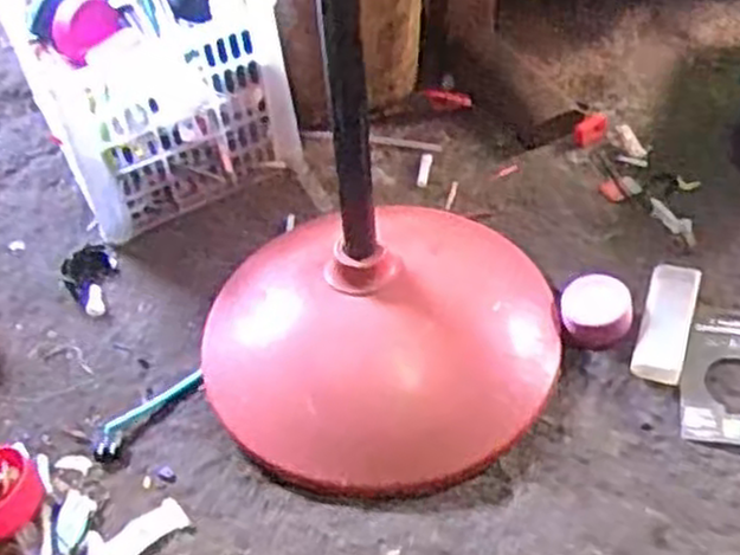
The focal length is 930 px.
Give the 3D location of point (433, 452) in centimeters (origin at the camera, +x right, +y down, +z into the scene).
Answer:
(6.6, 18.1, 96.6)

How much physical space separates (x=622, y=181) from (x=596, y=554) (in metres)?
0.509

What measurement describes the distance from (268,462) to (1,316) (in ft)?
1.195

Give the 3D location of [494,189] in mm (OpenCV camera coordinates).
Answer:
(164, -116, 1218)

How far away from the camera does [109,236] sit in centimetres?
118.5

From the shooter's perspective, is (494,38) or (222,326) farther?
(494,38)

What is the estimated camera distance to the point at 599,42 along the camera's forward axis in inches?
54.83

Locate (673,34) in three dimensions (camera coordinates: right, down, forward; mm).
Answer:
(458, -367, 1384)

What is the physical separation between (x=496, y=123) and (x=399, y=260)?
0.357 m

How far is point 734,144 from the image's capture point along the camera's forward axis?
122.1 cm

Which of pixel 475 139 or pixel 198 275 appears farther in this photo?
pixel 475 139

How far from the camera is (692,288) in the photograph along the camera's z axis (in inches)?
41.55

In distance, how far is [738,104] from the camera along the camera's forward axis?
1258mm

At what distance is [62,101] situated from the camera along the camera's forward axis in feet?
3.433

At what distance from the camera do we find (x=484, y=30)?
134.5 cm

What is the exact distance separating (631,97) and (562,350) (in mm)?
451

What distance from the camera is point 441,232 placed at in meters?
1.098

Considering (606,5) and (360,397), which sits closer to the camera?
(360,397)

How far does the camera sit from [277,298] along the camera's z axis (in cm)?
104.7

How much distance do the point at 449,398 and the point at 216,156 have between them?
0.449m

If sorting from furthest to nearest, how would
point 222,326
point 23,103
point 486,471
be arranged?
1. point 23,103
2. point 222,326
3. point 486,471

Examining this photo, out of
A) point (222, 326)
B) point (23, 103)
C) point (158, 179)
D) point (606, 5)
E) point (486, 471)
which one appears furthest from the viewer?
point (606, 5)

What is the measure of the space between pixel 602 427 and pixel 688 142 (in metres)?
0.459
